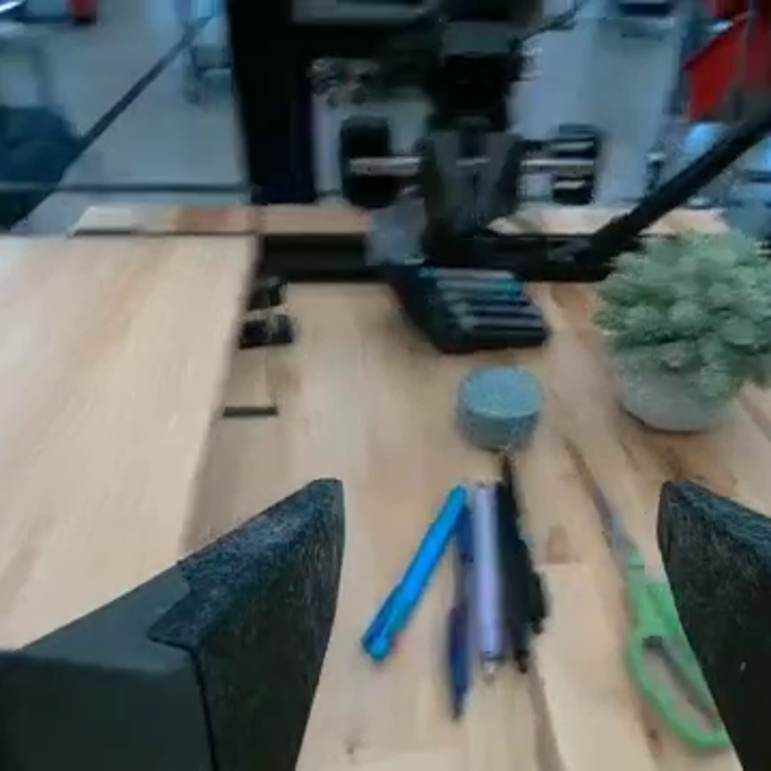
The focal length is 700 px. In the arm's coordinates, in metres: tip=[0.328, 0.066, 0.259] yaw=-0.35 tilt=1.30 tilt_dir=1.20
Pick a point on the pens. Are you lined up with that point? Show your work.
Pens: pixel (472, 568)
Where the gripper would land if lowered vertically: below the picture
Error right in the picture: about 0.017 m
Error up in the picture: about 0.206 m
Picture right, in the arm's axes = (cos(yaw), sin(yaw)) = (cos(-0.35), sin(-0.35)) = (0.939, -0.343)
Picture up, in the arm's axes = (-sin(yaw), cos(yaw)) = (0.343, 0.939)
Move = error right * picture right + error up * picture up = 0.017 * (0.939, -0.343) + 0.206 * (0.343, 0.939) = (0.087, 0.188) m
New position = tip + move = (0.328, 0.066) + (0.087, 0.188) = (0.415, 0.254) m
Length of the move = sqrt(0.087^2 + 0.188^2) = 0.207 m
Lined up (within 0.02 m)? 0.207 >= 0.02, so no
